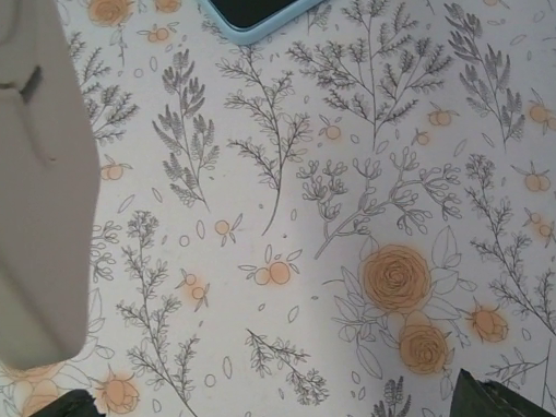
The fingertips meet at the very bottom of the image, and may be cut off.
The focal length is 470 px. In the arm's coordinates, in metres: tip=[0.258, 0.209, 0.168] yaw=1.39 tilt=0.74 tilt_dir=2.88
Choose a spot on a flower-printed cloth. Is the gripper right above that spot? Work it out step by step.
Flower-printed cloth: pixel (469, 189)
Where the gripper would land: (269, 399)
Error right in the image ≈ 0.117 m
Error up in the image ≈ 0.119 m
Image right, in the arm's axes = (cos(yaw), sin(yaw)) = (cos(1.39), sin(1.39)) = (0.180, 0.984)
Image up, in the arm's axes = (-sin(yaw), cos(yaw)) = (-0.984, 0.180)
Move = error right * image right + error up * image up = 0.117 * (0.180, 0.984) + 0.119 * (-0.984, 0.180) = (-0.096, 0.137) m
Target = tip + move = (0.258, 0.209) + (-0.096, 0.137) = (0.162, 0.346) m
Distance to move = sqrt((-0.096)^2 + 0.137^2) = 0.167 m
Lined up (within 0.02 m)? 0.167 >= 0.02, so no
